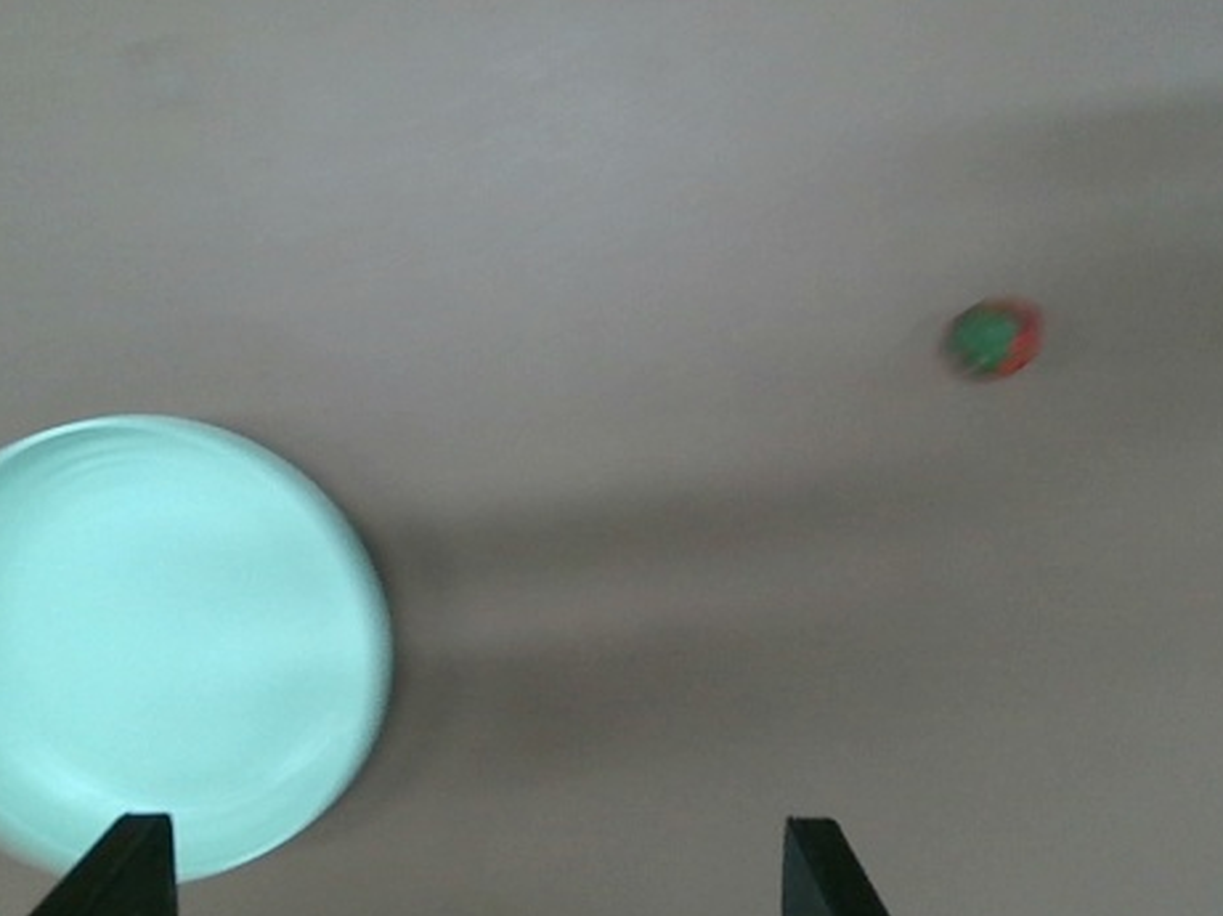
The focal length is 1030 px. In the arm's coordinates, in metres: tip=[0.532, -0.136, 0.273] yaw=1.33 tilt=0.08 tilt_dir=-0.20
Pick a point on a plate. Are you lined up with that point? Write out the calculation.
Plate: at (133, 611)
Where the gripper would land: (520, 489)
Offset right in the image ~ -0.166 m
Offset up in the image ~ -0.050 m
Image right, in the arm's axes = (cos(yaw), sin(yaw)) = (cos(1.33), sin(1.33)) = (0.238, 0.971)
Image up, in the arm's axes = (-sin(yaw), cos(yaw)) = (-0.971, 0.238)
Move = offset right * image right + offset up * image up = -0.166 * (0.238, 0.971) + (-0.050) * (-0.971, 0.238) = (0.009, -0.173) m
Goal = tip + move = (0.532, -0.136) + (0.009, -0.173) = (0.541, -0.309) m
Distance to move = sqrt(0.009**2 + (-0.173)**2) = 0.173 m
Lined up (within 0.02 m)? 0.173 >= 0.02, so no
